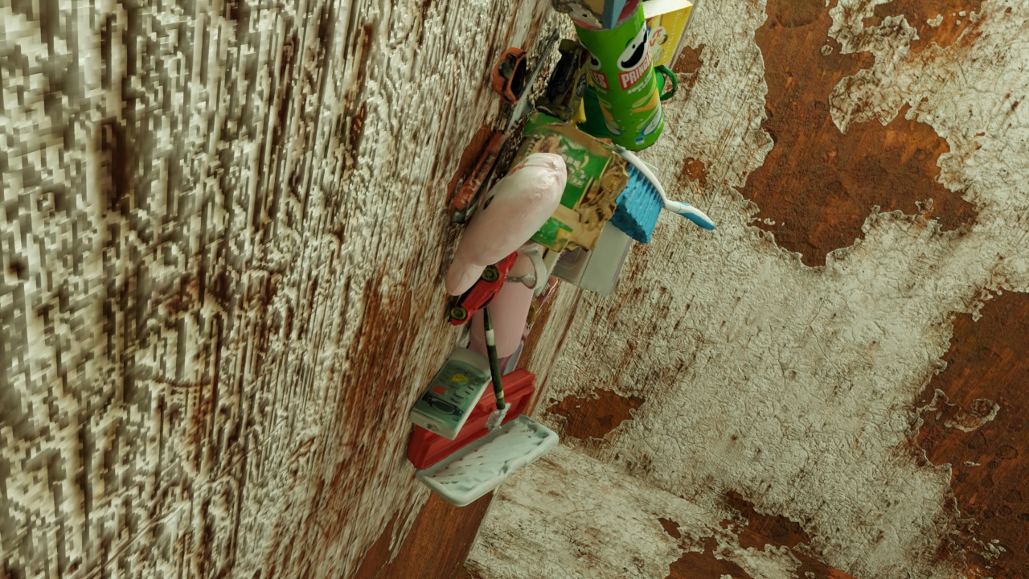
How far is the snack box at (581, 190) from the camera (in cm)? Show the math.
Edges: (583, 132), (533, 241)
Actual size across the view ≈ 12.4 cm
Size in the image = √((583 - 533)² + (241 - 132)²) = 120 px
Focal length ≈ 740 px
Depth = focal length × actual size / size in the image = 740 × 12.4 / 120 = 76.5 cm
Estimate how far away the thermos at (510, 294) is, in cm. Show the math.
Edges: (538, 245), (500, 359)
Actual size across the view ≈ 13.8 cm
Size in the image = √((538 - 500)² + (359 - 245)²) = 120 px
Depth = focal length × actual size / size in the image = 740 × 13.8 / 120 = 85.1 cm
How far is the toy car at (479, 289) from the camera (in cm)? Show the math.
Edges: (516, 251), (450, 323)
Actual size across the view ≈ 9.9 cm
Size in the image = √((516 - 450)² + (323 - 251)²) = 98 px
Depth = focal length × actual size / size in the image = 740 × 9.9 / 98 = 74.8 cm
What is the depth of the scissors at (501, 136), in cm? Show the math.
Edges: (559, 35), (449, 219)
Actual size across the view ≈ 18.5 cm
Size in the image = √((559 - 449)² + (219 - 35)²) = 214 px
Depth = focal length × actual size / size in the image = 740 × 18.5 / 214 = 64.0 cm
